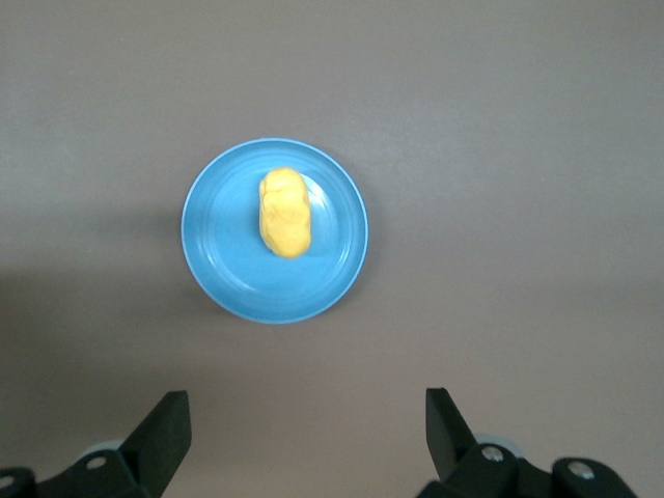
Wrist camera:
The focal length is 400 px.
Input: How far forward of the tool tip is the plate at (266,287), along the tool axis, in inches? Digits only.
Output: 11
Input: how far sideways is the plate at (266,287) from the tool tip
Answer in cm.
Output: left by 6
